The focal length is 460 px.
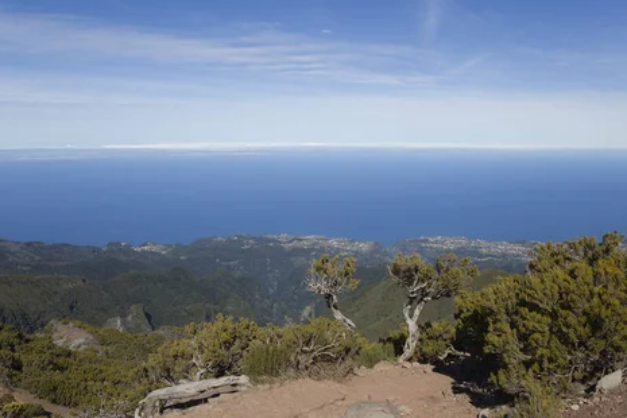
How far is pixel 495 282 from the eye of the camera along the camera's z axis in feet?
49.1

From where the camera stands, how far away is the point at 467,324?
13605mm

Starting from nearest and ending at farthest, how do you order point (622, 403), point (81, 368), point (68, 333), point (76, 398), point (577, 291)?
point (622, 403), point (577, 291), point (76, 398), point (81, 368), point (68, 333)

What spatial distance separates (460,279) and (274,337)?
244 inches

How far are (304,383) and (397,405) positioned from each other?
2.24 m

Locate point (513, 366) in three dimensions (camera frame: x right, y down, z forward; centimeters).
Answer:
(398, 314, 911)

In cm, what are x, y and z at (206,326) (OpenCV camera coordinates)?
(-345, 385, 1485)

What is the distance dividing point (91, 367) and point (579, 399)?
2697cm

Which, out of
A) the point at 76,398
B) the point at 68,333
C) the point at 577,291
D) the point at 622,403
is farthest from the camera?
the point at 68,333

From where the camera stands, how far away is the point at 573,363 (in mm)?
9202

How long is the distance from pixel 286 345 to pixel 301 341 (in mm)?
435

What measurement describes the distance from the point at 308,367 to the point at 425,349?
14.2 ft

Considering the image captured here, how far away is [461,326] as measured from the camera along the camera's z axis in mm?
14079

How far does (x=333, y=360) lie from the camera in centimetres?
1259

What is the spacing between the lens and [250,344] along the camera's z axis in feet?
43.0

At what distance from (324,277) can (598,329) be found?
7923 mm

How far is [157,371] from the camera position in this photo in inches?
562

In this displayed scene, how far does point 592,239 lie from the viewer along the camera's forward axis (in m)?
15.2

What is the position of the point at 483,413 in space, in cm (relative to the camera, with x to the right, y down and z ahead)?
(335, 404, 900)

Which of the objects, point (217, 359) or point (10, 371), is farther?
point (10, 371)

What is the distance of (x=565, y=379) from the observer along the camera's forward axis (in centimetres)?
869

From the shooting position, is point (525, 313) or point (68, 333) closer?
point (525, 313)

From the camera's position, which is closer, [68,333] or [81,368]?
[81,368]
